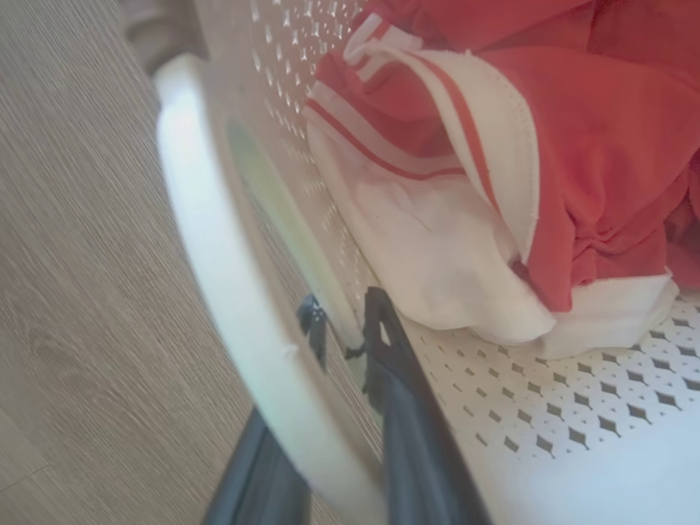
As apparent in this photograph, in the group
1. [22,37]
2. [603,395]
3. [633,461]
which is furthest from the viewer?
[22,37]

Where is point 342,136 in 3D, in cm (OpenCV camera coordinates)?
(-0.3, -5.0, 14.3)

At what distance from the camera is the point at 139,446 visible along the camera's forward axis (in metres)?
0.299

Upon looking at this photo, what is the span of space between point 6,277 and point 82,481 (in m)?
0.179

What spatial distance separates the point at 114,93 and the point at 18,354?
0.700 feet

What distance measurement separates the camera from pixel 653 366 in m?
0.154

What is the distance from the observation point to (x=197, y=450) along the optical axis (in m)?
0.299

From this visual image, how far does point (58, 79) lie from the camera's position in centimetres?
24.0

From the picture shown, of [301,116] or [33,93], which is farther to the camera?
[33,93]

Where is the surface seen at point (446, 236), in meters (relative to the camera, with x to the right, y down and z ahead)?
(0.038, -0.010, 0.144)

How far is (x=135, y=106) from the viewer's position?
24.4 cm

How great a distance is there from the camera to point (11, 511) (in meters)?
0.319

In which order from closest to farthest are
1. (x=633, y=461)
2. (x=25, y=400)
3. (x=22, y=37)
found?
(x=633, y=461), (x=22, y=37), (x=25, y=400)

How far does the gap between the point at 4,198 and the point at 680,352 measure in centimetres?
41.1

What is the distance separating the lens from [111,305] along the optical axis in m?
0.272

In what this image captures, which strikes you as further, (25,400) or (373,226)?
(25,400)

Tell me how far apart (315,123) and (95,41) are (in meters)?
0.201

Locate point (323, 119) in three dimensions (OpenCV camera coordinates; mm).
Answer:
(-11, -56, 143)

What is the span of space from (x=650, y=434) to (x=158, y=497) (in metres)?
0.350

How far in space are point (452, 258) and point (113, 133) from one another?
0.789 ft

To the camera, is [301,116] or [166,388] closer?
[301,116]

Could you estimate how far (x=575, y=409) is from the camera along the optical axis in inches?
5.86

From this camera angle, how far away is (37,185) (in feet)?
0.834
